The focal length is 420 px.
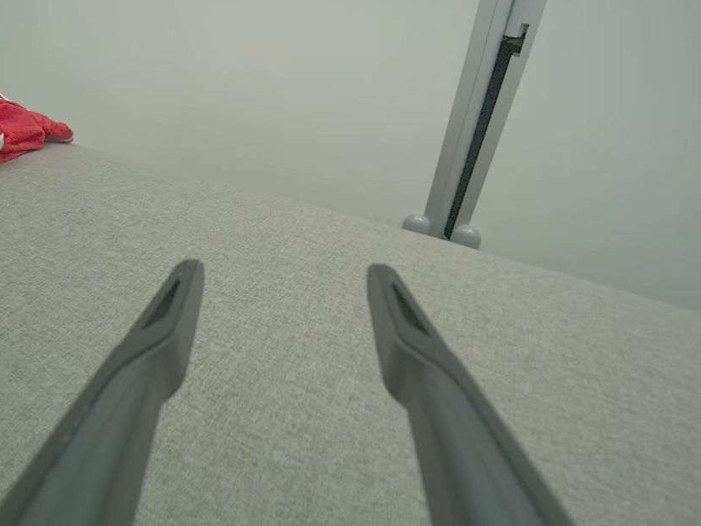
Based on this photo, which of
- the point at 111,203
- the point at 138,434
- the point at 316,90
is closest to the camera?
the point at 138,434

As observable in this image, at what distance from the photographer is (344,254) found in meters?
0.30

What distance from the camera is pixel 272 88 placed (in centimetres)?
60.5

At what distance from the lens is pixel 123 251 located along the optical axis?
252mm

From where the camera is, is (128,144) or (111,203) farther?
(128,144)

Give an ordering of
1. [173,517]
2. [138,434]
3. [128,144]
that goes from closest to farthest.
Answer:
[138,434], [173,517], [128,144]

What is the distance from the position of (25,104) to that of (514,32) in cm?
93.3

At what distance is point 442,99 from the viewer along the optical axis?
1.786ft

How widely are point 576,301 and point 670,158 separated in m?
0.33

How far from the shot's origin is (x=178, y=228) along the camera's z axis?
11.37 inches

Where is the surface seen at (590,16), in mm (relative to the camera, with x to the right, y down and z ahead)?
(253, -261, 465)

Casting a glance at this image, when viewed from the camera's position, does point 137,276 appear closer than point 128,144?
Yes

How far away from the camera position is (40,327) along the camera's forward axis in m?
0.19

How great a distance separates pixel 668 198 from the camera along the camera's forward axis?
52.7 cm

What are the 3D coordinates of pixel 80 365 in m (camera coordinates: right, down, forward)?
(-0.122, 0.047, 0.175)

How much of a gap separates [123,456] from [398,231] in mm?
306

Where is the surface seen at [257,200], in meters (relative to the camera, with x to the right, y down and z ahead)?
(-0.082, -0.056, 0.363)

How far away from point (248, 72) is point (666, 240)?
593 millimetres

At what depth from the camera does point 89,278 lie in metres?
0.23

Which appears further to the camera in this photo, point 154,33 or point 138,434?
point 154,33

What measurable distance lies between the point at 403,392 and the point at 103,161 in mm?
438

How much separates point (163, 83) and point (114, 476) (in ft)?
2.45

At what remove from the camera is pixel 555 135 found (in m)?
0.53
